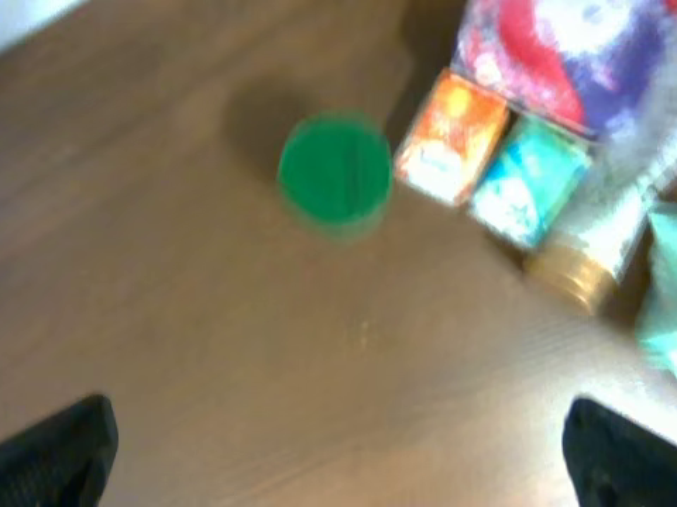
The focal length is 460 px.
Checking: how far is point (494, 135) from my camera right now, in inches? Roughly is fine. ~12 in
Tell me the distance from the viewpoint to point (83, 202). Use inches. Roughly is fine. ~14 in
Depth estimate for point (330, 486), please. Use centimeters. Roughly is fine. ~35 cm
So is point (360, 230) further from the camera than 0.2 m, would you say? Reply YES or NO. YES
